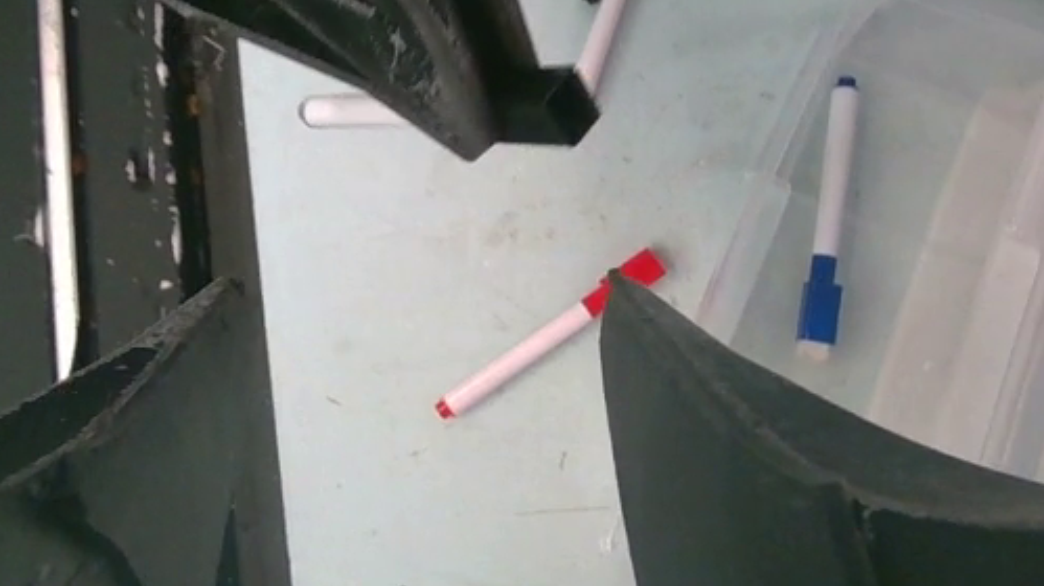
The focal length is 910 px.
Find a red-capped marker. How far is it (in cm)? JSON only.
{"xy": [555, 329], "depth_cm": 35.6}
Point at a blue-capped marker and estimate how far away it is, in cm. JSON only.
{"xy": [819, 308], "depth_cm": 33.4}
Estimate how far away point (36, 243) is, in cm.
39.7
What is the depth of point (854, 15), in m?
0.37
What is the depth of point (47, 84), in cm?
41.0
